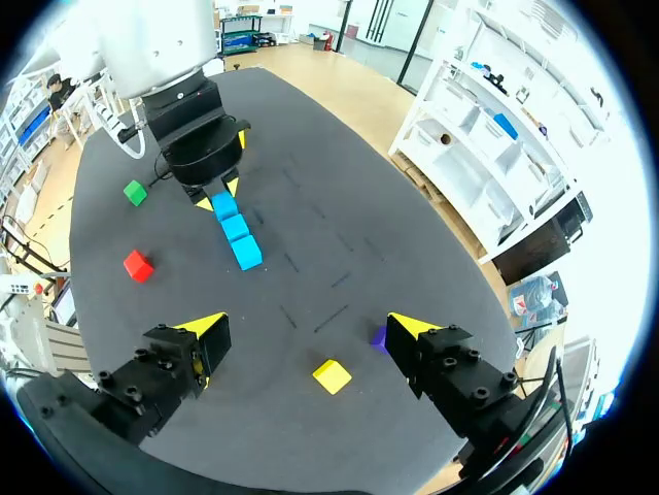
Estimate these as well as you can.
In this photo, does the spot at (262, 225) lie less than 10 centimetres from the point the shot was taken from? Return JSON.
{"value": false}
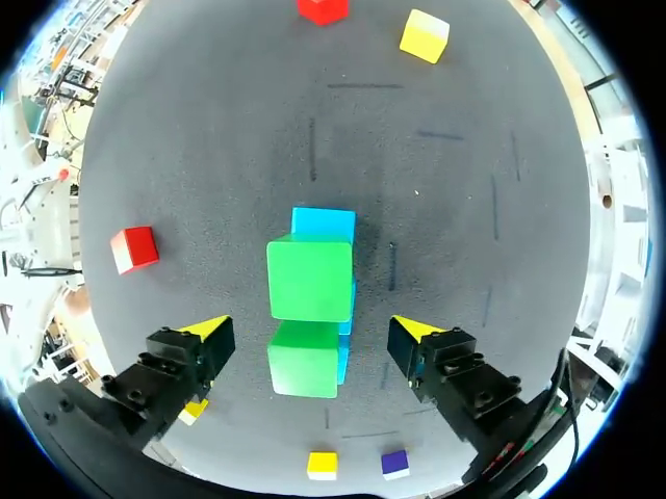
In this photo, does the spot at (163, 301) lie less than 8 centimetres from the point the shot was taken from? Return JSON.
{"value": false}
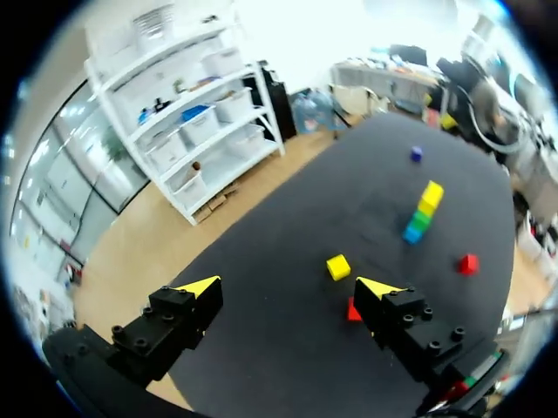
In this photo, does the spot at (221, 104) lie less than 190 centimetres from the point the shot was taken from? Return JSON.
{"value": true}
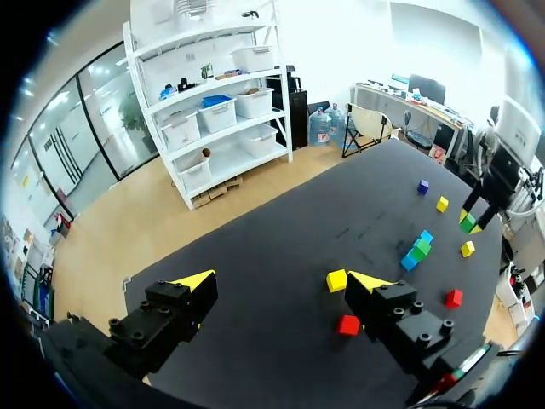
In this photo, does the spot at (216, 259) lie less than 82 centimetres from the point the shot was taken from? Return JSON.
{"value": true}
